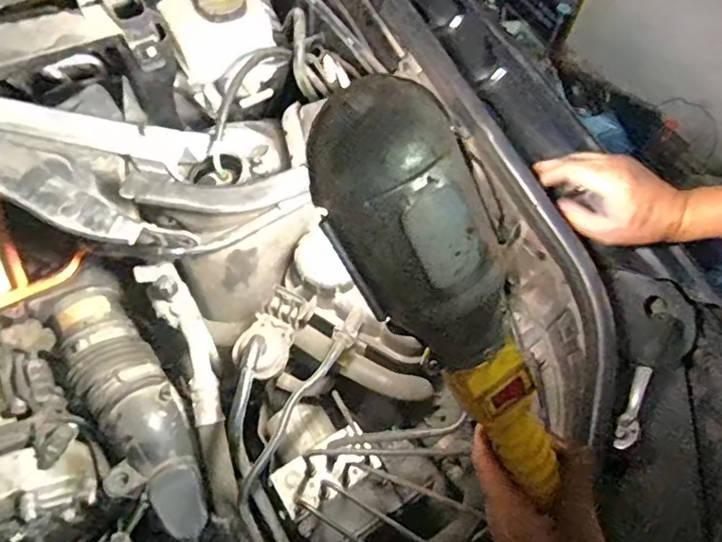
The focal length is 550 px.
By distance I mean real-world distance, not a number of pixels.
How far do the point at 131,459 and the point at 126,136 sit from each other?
1.035 feet

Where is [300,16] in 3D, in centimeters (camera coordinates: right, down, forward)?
(-6.9, -29.2, 63.4)

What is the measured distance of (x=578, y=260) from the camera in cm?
53.3

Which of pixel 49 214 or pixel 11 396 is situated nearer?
pixel 49 214

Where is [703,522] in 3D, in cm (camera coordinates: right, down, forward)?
(29.3, 21.6, 47.4)

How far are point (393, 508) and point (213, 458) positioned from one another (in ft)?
0.598

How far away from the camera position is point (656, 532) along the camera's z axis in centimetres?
47.1

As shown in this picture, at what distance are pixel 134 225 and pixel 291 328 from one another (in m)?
0.168

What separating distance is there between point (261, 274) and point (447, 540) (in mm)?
317

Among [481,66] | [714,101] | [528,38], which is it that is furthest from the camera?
[528,38]

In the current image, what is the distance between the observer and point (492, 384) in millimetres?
323

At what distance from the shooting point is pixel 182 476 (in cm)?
52.1

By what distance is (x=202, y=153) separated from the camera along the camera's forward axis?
60.5 centimetres

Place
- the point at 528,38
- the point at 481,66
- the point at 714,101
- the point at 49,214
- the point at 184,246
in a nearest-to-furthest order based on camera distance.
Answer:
1. the point at 49,214
2. the point at 184,246
3. the point at 481,66
4. the point at 714,101
5. the point at 528,38

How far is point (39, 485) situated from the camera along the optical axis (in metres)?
0.501

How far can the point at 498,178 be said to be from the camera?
58.3 cm

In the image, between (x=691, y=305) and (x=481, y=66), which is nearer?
(x=691, y=305)

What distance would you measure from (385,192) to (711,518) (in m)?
0.439

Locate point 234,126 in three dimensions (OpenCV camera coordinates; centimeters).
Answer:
(-14.6, -16.7, 63.9)

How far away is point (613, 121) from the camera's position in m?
1.864

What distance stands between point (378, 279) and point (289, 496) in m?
0.337

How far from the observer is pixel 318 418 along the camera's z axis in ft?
1.948

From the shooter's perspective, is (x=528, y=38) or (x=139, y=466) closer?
(x=139, y=466)
